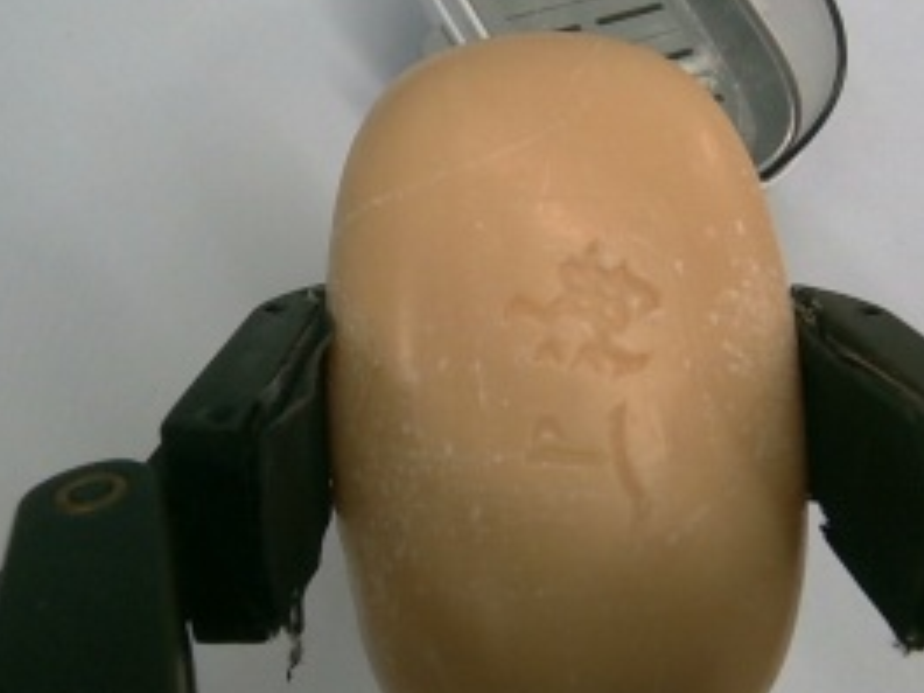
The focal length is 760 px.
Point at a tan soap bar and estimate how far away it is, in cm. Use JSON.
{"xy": [568, 442], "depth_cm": 7.5}
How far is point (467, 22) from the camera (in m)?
0.182
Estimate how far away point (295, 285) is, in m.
0.214
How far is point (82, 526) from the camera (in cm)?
6.1
